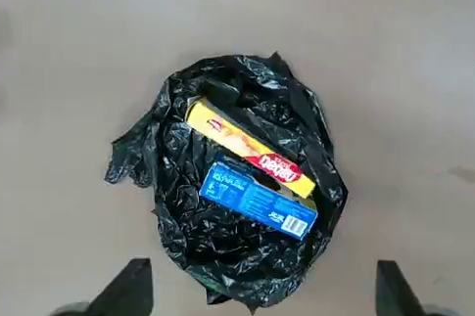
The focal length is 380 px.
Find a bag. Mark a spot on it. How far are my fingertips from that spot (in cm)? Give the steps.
Where the fingertips would meet: pixel (266, 266), depth ≈ 15.6 cm
Bag: pixel (227, 241), depth ≈ 63.7 cm
Ahead = object depth − fingertip depth = 63.7 − 15.6 = 48.1 cm
Right of the fingertips ≈ -9.1 cm
Down from the fingertips ≈ 11.4 cm
Distance = √(ahead² + right² + down²) = √(48.1² + (-9.1)² + 11.4²) = 50.3 cm
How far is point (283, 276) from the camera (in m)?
0.60
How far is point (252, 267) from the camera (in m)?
0.60
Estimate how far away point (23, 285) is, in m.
0.65
